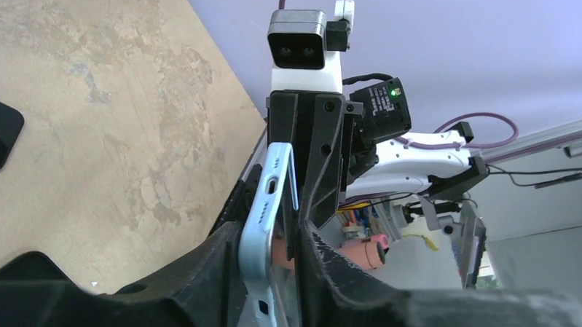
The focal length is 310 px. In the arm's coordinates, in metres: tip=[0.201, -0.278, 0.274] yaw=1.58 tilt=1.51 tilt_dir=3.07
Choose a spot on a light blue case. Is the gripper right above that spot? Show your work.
Light blue case: at (279, 167)
Spot straight below the gripper: (20, 304)
Error right in the image ≈ -0.013 m (as if seen from straight overhead; perspective puts the point's pixel right of the landing spot)
Error up in the image ≈ 0.022 m
Image right, in the arm's axes = (cos(yaw), sin(yaw)) = (cos(1.58), sin(1.58)) = (-0.009, 1.000)
Image up, in the arm's axes = (-sin(yaw), cos(yaw)) = (-1.000, -0.009)
Move = error right × image right + error up × image up = -0.013 × (-0.009, 1.000) + 0.022 × (-1.000, -0.009) = (-0.022, -0.013) m
New position = tip + move = (0.201, -0.278) + (-0.022, -0.013) = (0.179, -0.291) m
Length of the move = √((-0.022)² + (-0.013)²) = 0.026 m
Lined up (within 0.02 m)? 0.026 ≥ 0.02, so no
